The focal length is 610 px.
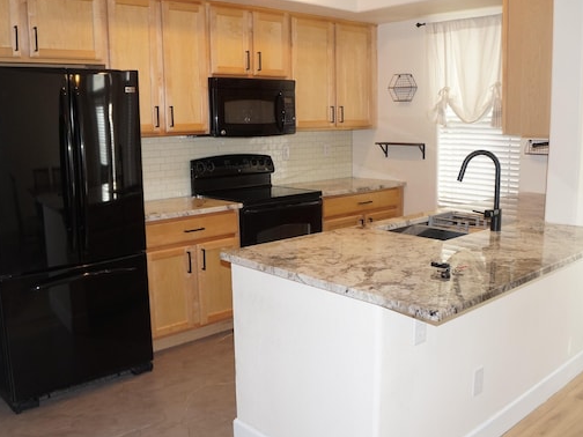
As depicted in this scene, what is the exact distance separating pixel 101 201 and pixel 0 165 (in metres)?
0.53

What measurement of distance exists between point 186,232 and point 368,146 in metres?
2.29

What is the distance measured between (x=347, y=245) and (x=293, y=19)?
2.58m

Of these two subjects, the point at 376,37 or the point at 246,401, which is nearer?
the point at 246,401

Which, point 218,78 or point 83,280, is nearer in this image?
point 83,280

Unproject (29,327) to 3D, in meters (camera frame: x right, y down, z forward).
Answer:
(-1.35, 0.56, 3.17)

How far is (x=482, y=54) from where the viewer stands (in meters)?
4.57

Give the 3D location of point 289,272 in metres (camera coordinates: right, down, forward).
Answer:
(-0.01, 0.20, 2.31)

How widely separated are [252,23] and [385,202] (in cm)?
186

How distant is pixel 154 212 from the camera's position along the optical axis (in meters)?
3.80

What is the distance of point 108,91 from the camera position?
3.29m

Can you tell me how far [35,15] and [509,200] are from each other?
3.26 meters

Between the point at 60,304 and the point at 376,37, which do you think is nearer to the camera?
the point at 60,304

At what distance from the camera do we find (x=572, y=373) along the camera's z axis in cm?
332

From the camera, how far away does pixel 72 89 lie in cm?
317

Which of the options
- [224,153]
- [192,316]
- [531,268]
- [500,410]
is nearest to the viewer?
[531,268]

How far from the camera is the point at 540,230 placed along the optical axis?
10.1 ft

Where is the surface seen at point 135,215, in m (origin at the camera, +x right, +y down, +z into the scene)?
(-0.88, -0.02, 3.48)

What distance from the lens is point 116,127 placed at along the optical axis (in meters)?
3.34

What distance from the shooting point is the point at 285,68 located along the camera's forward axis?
471 centimetres

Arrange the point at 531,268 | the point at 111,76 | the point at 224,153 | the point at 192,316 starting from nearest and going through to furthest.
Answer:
the point at 531,268, the point at 111,76, the point at 192,316, the point at 224,153

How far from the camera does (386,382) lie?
2155 mm

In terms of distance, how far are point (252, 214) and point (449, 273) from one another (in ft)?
7.33
